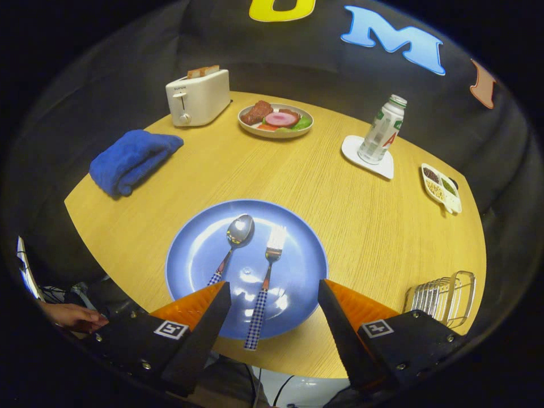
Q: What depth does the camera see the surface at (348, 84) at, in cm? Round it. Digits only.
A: 46
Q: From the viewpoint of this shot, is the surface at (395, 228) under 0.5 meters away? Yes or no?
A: yes
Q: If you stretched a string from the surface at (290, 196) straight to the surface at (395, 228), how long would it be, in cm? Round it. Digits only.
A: 20
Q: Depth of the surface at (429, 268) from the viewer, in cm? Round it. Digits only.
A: 22
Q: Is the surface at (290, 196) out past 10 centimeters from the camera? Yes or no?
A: yes
